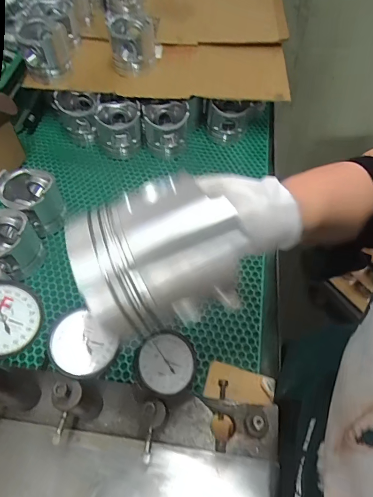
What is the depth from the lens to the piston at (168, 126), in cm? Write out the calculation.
Edge pixels: (169, 101), (169, 158)
True size across the view ≈ 11.5 cm
Apparent size = 158 − 101 = 57 px
Focal length ≈ 330 px
Distance from the camera = focal length × true size / apparent size = 330 × 11.5 / 57 = 66.6 cm
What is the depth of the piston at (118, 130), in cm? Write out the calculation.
Edge pixels: (120, 102), (120, 159)
True size across the view ≈ 11.3 cm
Apparent size = 159 − 102 = 57 px
Distance from the camera = focal length × true size / apparent size = 330 × 11.3 / 57 = 65.4 cm
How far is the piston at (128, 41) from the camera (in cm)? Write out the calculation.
Edge pixels: (131, 14), (131, 76)
True size across the view ≈ 11.9 cm
Apparent size = 76 − 14 = 62 px
Distance from the camera = focal length × true size / apparent size = 330 × 11.9 / 62 = 63.3 cm
